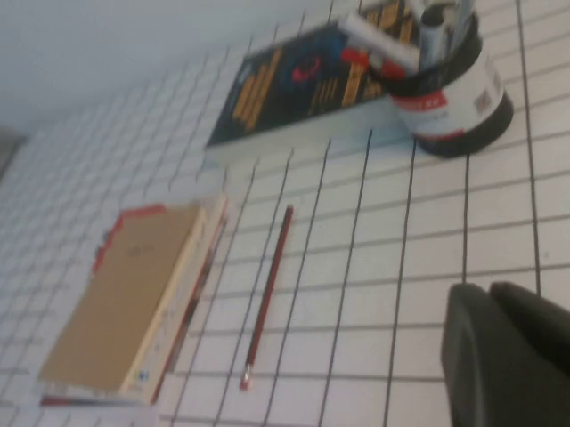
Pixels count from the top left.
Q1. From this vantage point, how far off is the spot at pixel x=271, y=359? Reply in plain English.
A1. 17.2 inches, roughly.

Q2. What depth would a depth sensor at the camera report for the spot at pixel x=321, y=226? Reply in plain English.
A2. Around 19.7 inches.

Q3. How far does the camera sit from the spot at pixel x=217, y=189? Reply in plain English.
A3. I'd say 25.1 inches.

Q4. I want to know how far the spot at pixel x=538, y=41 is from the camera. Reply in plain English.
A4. It's 19.1 inches away.

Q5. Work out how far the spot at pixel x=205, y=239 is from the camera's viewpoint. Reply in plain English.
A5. It's 22.3 inches away.

